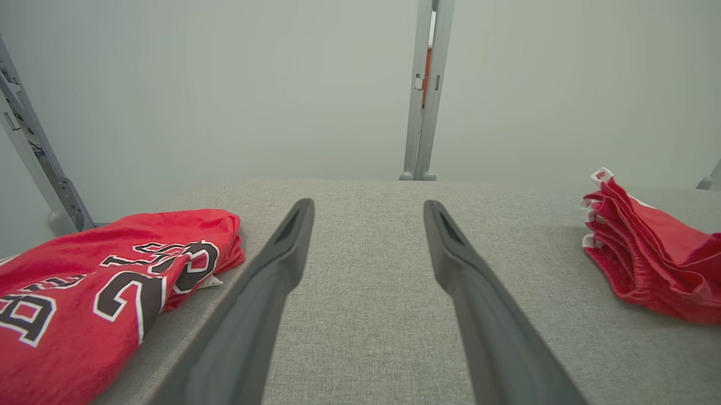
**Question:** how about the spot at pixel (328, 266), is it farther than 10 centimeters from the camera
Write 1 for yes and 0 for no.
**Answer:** 1

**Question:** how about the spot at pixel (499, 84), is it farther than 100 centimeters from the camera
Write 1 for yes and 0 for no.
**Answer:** 0

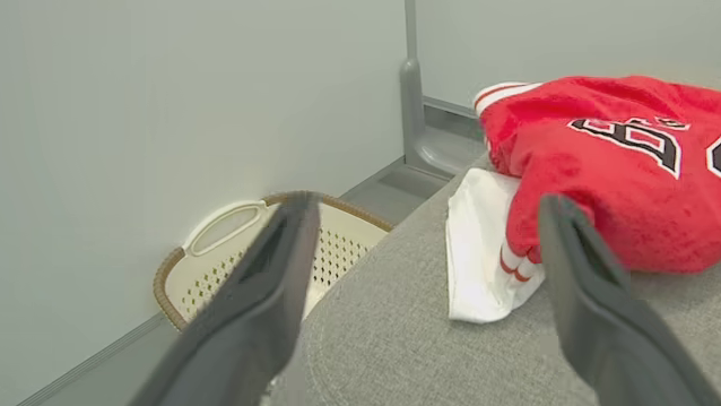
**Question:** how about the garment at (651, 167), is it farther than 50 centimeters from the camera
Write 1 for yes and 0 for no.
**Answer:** 0

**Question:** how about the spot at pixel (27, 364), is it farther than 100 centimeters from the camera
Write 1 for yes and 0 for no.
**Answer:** 0

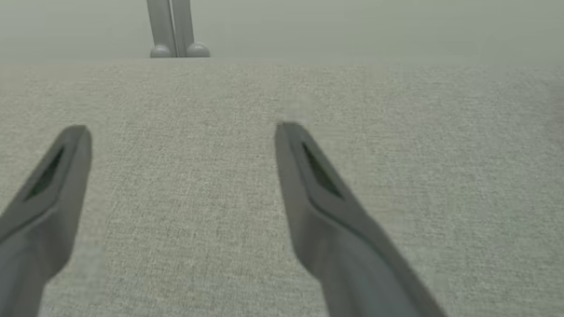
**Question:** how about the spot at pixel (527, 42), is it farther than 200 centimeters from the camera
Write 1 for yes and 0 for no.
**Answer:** 0

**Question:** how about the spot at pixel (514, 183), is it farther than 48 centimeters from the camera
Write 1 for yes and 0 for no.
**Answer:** 0

